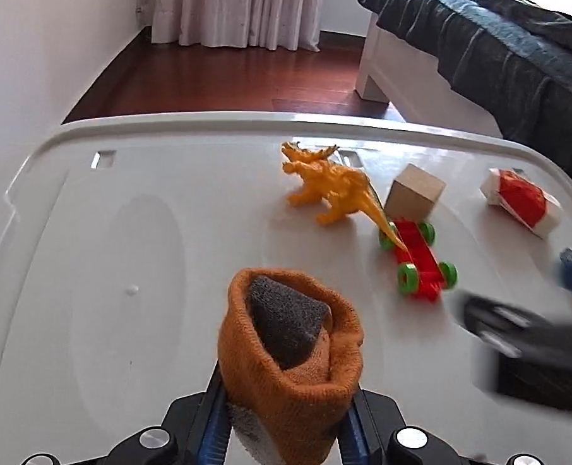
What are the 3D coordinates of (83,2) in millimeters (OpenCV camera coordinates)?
(-593, -702, 891)

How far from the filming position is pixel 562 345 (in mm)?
100

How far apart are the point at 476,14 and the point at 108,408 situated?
0.881 m

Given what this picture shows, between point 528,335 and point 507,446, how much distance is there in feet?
0.348

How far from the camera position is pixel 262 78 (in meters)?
1.487

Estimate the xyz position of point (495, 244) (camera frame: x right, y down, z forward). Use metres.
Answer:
(0.180, 0.006, 0.300)

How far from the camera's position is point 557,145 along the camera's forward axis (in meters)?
0.458

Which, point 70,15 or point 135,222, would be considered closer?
point 135,222

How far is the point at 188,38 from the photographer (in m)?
1.677

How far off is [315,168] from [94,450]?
231mm

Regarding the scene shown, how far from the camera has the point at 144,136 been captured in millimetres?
346

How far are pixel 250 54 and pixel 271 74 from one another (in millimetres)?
280

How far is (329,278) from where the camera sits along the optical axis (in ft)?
0.810

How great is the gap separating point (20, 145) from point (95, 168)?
574 millimetres

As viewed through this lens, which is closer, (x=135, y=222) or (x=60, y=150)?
(x=135, y=222)

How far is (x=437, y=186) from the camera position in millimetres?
284

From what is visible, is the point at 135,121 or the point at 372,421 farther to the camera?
the point at 135,121

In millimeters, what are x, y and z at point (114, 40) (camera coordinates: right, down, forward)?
(-654, -759, 1270)

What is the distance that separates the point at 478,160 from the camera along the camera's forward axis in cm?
40.6

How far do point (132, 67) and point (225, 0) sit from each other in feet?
1.750

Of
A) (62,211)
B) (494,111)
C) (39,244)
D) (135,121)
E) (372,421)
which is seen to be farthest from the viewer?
(494,111)

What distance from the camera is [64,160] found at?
309 millimetres

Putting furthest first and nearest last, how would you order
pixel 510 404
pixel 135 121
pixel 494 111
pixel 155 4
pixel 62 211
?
pixel 155 4, pixel 494 111, pixel 135 121, pixel 62 211, pixel 510 404
